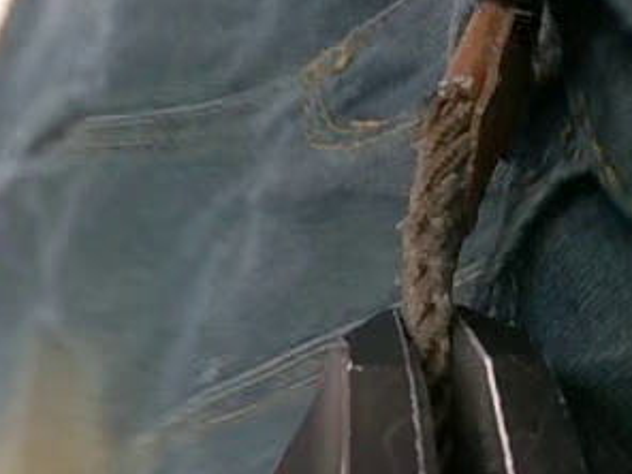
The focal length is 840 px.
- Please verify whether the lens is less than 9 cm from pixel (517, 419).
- Yes
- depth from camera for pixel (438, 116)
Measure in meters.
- ~0.099 m
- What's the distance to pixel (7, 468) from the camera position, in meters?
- ~0.271 m
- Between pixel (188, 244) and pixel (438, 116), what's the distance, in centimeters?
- ~13.3 cm
